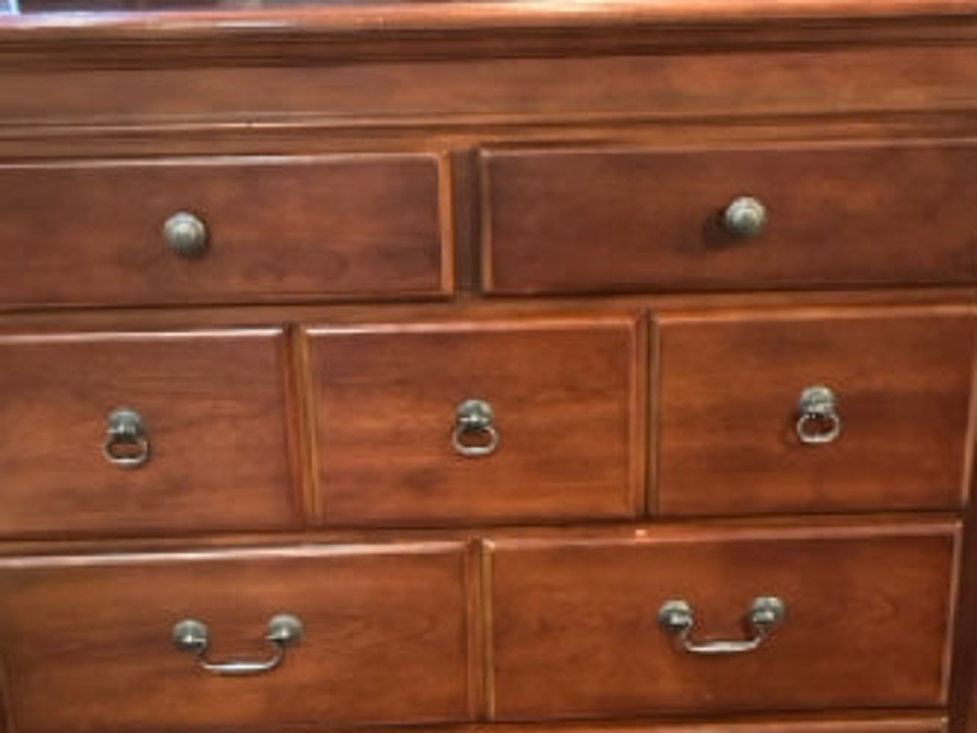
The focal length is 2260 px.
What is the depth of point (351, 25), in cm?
189.0
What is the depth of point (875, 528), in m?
2.07
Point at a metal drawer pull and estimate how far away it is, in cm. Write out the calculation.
Position in the image: (754, 622)
Endpoints: (663, 628), (787, 613)
Apparent size = sqrt((787 - 663)^2 + (628 - 613)^2) = 125 px
Physical size ≈ 11.5 cm
Distance = focal length * physical size / apparent size = 2260 * 11.5 / 125 = 207.9 cm
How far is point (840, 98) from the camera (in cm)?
194.7
